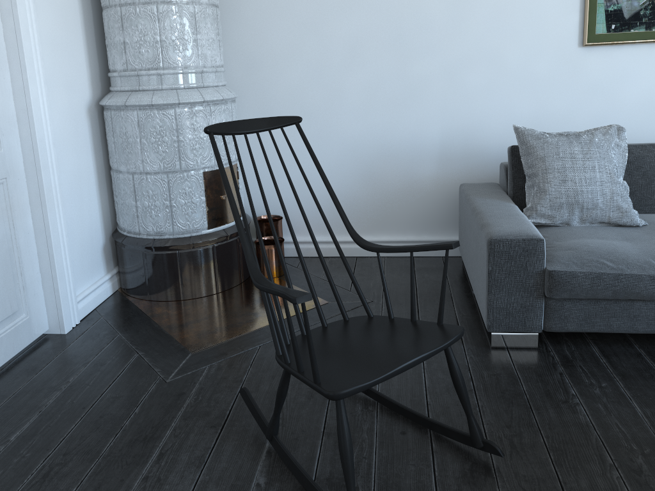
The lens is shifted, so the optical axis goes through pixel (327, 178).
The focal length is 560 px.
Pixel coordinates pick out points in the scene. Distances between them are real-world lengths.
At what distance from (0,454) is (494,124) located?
2752 millimetres

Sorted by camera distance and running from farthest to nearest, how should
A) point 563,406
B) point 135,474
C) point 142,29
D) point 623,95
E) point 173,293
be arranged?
point 623,95 > point 173,293 > point 142,29 > point 563,406 > point 135,474

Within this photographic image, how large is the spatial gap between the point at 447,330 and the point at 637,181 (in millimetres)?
1698

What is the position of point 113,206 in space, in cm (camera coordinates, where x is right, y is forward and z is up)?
(-120, 315, -16)

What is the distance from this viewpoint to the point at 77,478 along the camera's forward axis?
5.53ft

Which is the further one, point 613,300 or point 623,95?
point 623,95

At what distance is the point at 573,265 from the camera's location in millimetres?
2213

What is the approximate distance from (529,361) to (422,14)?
1924 mm

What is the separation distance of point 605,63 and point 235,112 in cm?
206

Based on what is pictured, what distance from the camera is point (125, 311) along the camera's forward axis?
9.33 feet

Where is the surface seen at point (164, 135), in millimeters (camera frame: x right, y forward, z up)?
(-808, 2796, 214)

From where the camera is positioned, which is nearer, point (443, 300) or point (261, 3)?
point (443, 300)

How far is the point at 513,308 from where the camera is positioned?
2.26m

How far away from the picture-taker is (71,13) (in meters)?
2.77

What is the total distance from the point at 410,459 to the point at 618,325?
1.08 metres

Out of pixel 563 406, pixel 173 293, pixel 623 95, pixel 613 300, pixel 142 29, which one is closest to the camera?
pixel 563 406

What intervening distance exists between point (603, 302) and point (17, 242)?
244 centimetres

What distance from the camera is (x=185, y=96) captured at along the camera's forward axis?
279 centimetres

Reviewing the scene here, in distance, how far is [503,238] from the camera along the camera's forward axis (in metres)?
2.22

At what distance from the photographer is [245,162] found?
347cm

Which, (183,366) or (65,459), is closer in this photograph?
(65,459)

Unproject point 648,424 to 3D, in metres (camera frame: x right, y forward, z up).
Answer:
(1.04, 1.81, -0.79)

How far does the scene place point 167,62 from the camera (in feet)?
9.13
